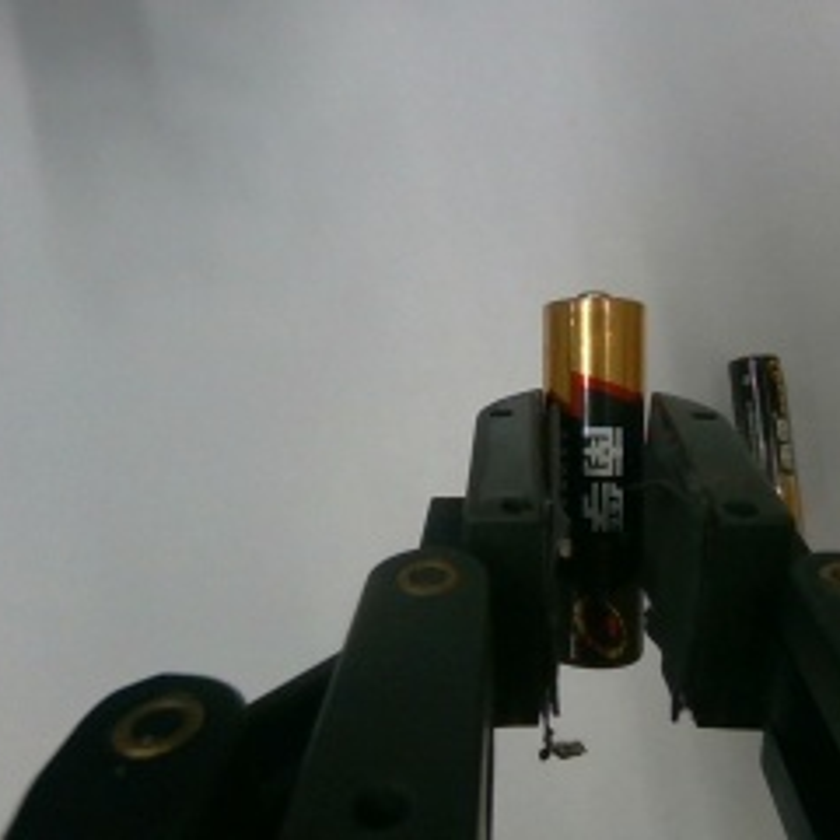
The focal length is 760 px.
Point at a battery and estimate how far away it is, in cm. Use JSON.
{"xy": [589, 323], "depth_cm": 10.2}
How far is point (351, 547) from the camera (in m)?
0.220
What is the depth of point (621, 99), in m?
0.233
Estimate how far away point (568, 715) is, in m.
0.213
